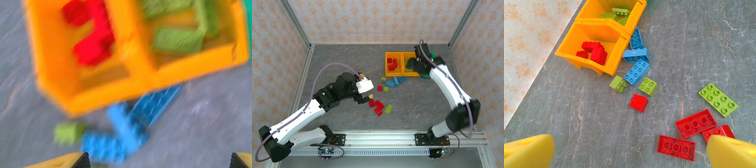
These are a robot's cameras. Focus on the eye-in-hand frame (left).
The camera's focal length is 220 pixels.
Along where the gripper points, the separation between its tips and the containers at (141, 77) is 6.6 inches.
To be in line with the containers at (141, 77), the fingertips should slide 0.8 inches left.
